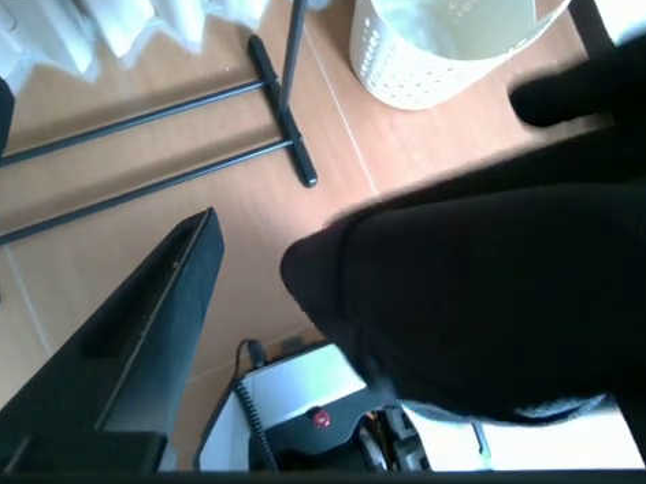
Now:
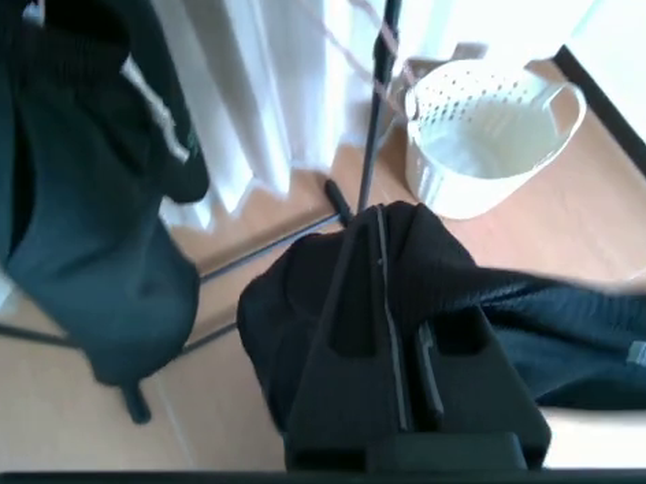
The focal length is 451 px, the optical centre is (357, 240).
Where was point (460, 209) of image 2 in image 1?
[409, 96]
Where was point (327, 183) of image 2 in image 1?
[251, 41]
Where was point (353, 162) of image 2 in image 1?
[285, 18]
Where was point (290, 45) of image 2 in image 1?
out of view
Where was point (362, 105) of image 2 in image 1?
out of view
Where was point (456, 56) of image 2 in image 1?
out of view
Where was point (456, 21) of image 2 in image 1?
out of view
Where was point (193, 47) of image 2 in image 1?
out of view
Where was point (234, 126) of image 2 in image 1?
out of view
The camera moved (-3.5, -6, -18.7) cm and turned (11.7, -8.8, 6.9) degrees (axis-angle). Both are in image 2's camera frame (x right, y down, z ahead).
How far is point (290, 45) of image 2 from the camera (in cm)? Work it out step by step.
Same point in image 1: out of view, so can't triangulate
Depth ≈ 96.3 cm
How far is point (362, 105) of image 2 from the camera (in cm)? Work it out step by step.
Same point in image 1: out of view, so can't triangulate
Depth ≈ 133.3 cm
